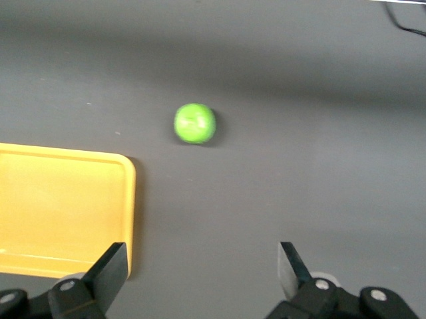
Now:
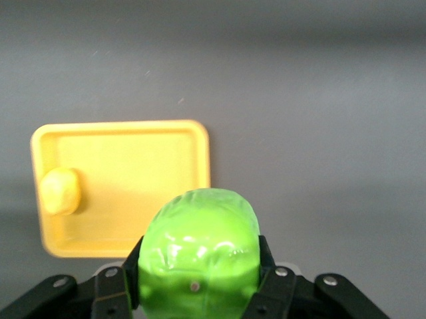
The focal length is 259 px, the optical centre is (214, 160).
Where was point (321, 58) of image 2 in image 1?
[251, 109]
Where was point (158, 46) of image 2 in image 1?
[100, 80]
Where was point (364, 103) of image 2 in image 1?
[288, 155]
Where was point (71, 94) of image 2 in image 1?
[16, 113]
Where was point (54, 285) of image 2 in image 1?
on the gripper
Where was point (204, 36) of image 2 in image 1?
[143, 76]
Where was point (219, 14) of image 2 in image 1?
[159, 57]
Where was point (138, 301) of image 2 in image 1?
on the gripper
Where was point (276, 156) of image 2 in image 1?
[200, 195]
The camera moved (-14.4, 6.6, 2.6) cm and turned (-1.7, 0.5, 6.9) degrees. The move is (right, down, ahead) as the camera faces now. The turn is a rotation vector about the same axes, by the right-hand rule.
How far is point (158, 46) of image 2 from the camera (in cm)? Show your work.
Match in image 1: (100, 80)
Lens distortion: small
With the camera's turn undone = (100, 80) rotated by (1.7, -0.5, -6.9) degrees = (87, 86)
Parallax in x = 87 - 158 = -71 px
Pixels from centre = 87 - 214 = -127 px
Depth = (focal length × move right - pixels from centre × move ahead) / parallax = (259 × (-14.4) - (-127) × 2.6) / (-71) = (-3729.6 - (-330.2)) / (-71) = -3399.4 / (-71) = 47.9 cm
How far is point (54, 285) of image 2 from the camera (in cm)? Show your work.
Match in image 1: it moves with the camera, so can't triangulate
Depth ≈ 10.5 cm
